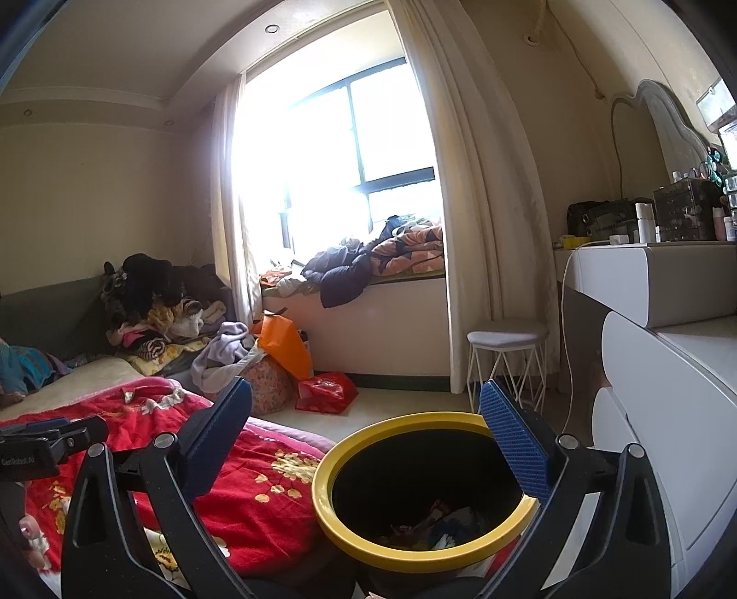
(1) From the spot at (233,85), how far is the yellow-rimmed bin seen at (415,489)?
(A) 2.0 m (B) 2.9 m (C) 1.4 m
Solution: B
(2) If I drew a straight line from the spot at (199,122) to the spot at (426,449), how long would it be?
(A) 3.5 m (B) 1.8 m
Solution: A
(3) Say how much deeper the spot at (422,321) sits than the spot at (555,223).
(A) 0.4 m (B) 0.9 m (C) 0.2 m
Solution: A
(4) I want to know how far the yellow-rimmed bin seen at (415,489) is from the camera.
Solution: 0.4 m.
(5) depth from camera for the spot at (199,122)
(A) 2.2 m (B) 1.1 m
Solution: A
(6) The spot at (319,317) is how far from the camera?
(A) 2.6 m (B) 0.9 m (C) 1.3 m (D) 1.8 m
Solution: D
